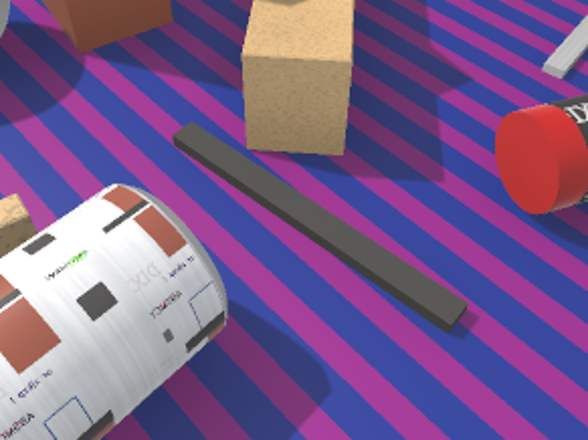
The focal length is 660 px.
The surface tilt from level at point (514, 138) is 90 deg.
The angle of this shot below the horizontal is 51 deg.
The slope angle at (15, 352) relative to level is 24 deg.
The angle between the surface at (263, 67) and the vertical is 1 deg.
